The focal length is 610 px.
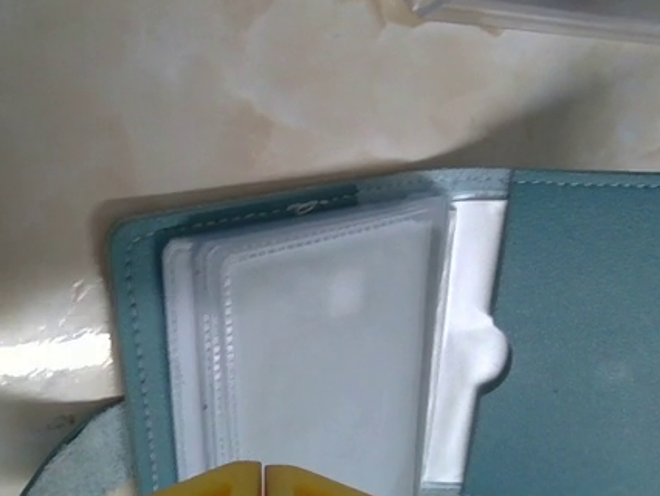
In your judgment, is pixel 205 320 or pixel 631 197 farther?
pixel 631 197

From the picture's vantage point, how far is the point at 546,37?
0.536 ft

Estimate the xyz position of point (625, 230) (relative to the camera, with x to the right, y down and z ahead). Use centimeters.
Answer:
(7.1, -0.4, 15.6)

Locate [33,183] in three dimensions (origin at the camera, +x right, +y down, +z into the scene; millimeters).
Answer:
(-53, -12, 104)

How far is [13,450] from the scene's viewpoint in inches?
4.62

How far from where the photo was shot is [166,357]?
0.124m

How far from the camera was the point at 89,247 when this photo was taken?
11.4cm

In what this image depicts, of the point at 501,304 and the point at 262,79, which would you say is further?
the point at 501,304

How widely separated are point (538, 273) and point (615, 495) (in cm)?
7.2

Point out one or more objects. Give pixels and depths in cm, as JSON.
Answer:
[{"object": "open teal card holder", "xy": [611, 343], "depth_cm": 16.6}]

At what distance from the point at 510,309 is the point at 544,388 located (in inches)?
1.02

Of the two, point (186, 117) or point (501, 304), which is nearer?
point (186, 117)

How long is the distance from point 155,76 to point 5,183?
0.033m

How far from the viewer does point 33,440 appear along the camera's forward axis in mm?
119

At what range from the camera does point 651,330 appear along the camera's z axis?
16.4 centimetres

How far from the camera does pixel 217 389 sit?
0.416 ft

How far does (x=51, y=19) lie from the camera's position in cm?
9.8

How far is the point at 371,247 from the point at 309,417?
0.044 meters
